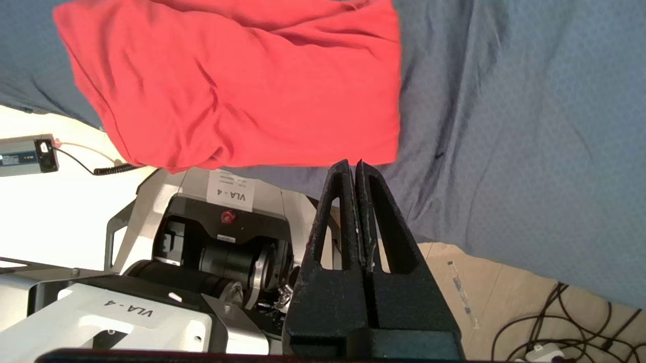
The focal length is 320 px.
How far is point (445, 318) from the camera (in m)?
0.07
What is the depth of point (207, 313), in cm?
42.7
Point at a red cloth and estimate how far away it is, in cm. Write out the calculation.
Pixel: (225, 82)
Edges: (77, 85), (399, 85)
Size in pixels = 399 - 77 = 322 px
Real size ≈ 29.3 cm
Distance = focal length · real size / size in pixels = 320 · 29.3 / 322 = 29.1 cm
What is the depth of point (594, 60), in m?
0.27
